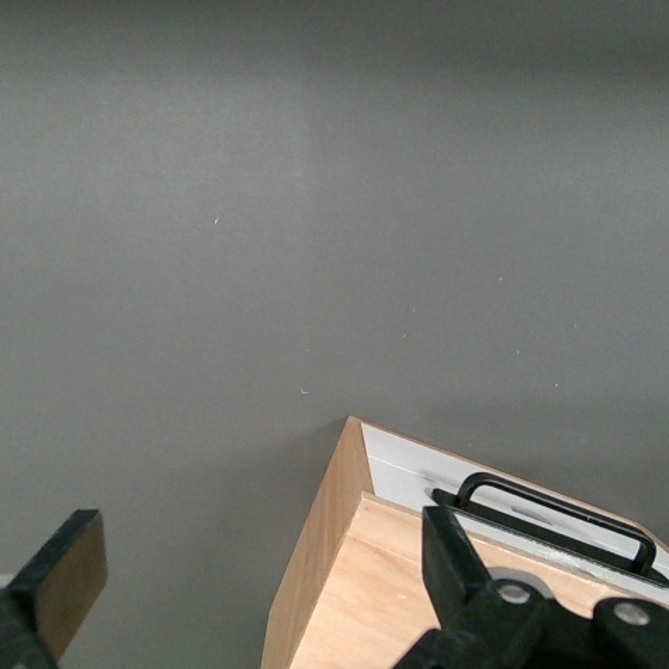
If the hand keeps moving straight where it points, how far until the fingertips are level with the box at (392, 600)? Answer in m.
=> Around 0.223 m to go.
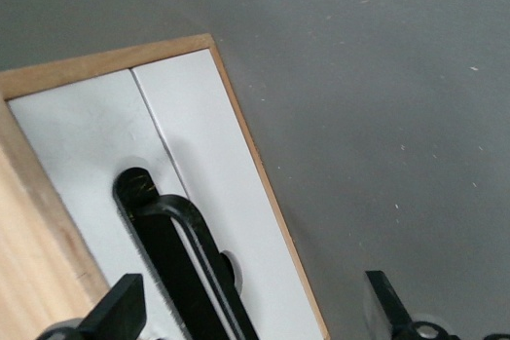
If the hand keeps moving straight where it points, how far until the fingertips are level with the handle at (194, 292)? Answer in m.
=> Around 0.056 m to go.
